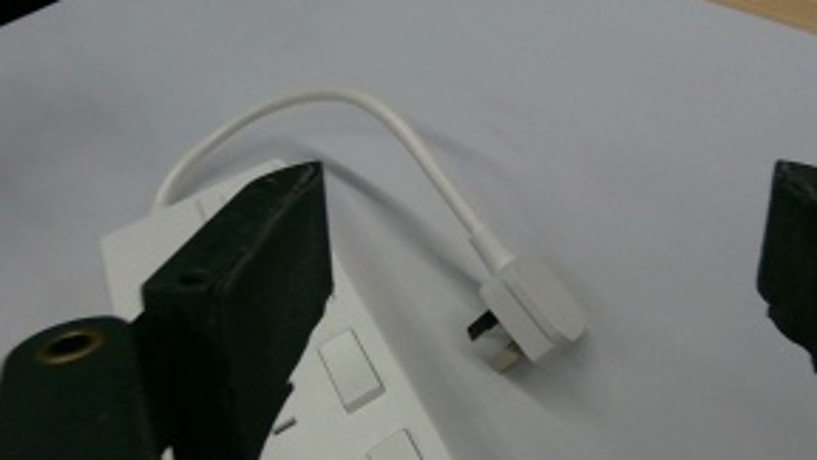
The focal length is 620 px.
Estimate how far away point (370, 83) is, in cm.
36.7
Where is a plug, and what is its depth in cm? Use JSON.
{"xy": [537, 310], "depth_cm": 21.1}
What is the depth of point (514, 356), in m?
0.230
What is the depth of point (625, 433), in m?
0.214
